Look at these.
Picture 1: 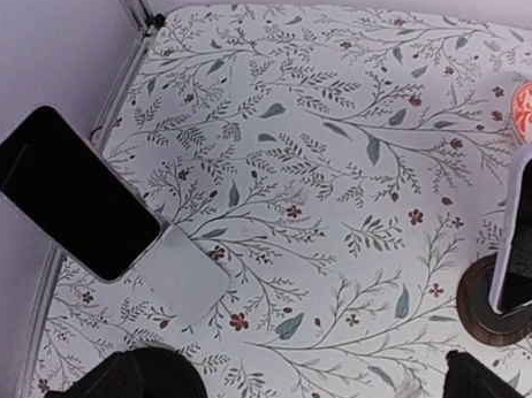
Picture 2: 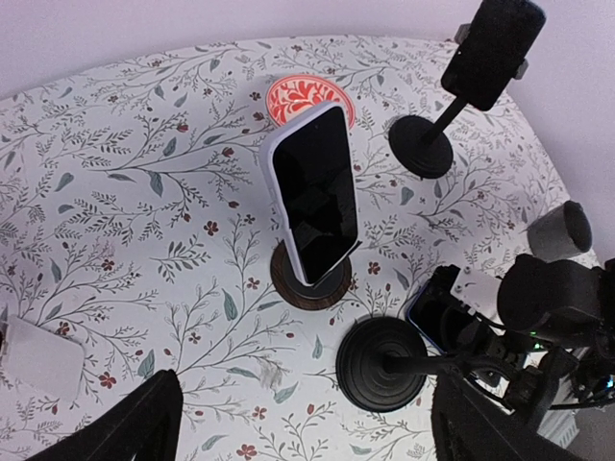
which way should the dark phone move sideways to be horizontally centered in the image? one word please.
left

